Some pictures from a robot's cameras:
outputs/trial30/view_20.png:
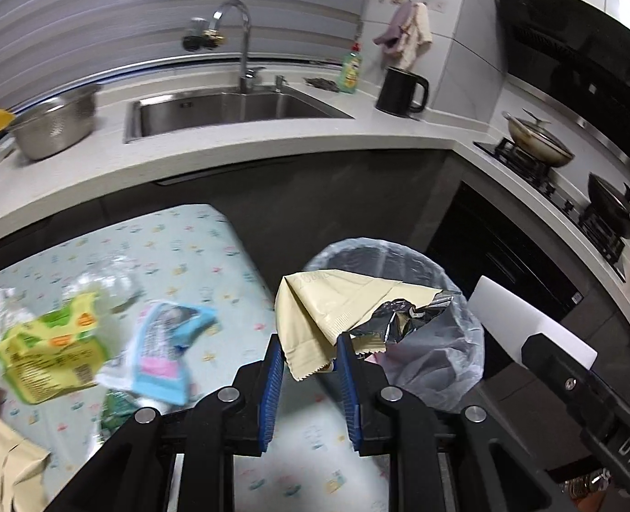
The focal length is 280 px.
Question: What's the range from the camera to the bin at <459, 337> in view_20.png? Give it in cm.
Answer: Around 34.9 centimeters.

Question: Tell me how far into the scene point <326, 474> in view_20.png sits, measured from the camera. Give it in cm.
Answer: Around 19.1 centimeters.

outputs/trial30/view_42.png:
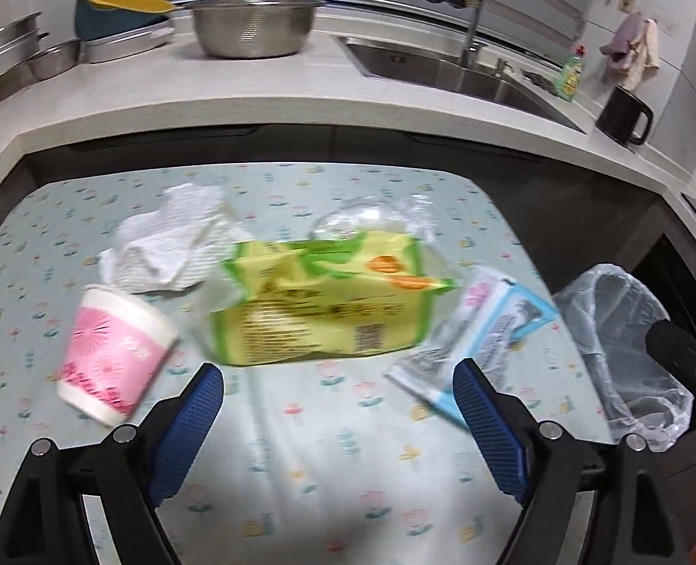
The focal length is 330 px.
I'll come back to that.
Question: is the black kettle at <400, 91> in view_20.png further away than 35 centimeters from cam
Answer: Yep.

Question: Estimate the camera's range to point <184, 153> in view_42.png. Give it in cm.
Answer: Around 39.7 centimeters.

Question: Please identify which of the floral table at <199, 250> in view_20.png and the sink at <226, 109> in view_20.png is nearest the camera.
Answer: The floral table.

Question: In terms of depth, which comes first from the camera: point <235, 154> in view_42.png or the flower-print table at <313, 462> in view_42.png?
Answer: The flower-print table at <313, 462> in view_42.png.

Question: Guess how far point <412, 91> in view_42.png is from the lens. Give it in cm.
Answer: Around 46.3 centimeters.

